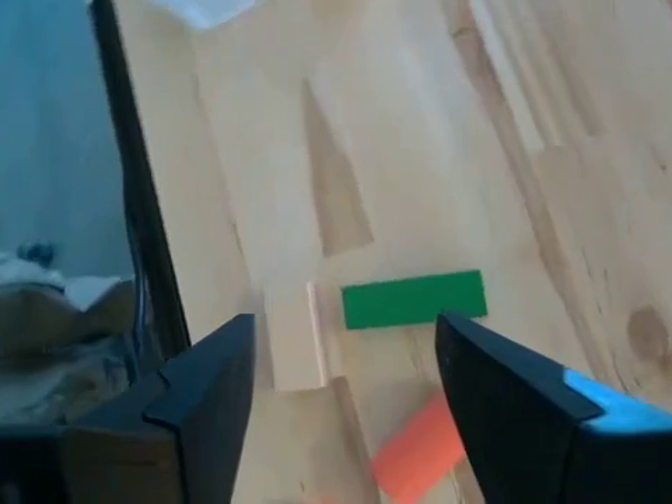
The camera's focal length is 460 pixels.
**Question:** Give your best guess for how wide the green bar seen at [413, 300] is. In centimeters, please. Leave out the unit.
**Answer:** 2.5

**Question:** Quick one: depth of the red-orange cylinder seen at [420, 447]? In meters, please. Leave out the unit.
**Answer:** 0.227

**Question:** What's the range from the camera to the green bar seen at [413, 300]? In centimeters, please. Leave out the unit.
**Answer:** 24.6

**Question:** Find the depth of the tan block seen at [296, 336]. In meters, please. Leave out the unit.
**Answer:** 0.264

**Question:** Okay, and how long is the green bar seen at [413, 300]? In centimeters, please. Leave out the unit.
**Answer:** 7.5

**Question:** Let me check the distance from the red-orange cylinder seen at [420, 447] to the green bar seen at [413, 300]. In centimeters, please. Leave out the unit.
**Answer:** 7.4

